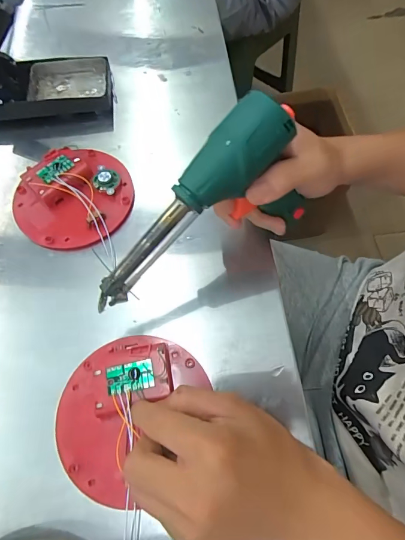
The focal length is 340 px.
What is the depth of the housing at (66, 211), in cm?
35.4
